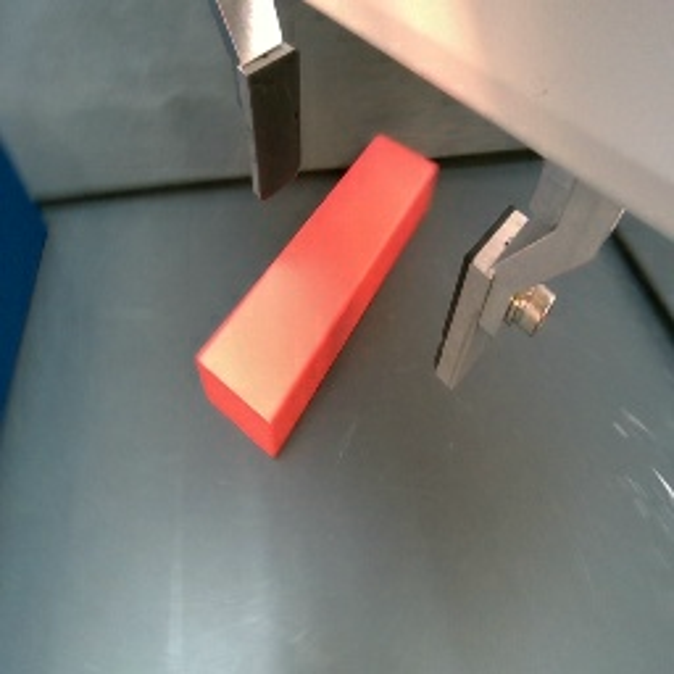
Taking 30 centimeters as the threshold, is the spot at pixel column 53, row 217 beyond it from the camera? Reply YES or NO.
NO

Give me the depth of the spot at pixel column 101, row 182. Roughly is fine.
24 centimeters

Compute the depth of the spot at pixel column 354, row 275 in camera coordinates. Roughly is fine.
19 centimeters

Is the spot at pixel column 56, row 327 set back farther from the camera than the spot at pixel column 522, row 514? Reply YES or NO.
YES

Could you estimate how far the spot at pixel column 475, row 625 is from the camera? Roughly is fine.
15 centimeters

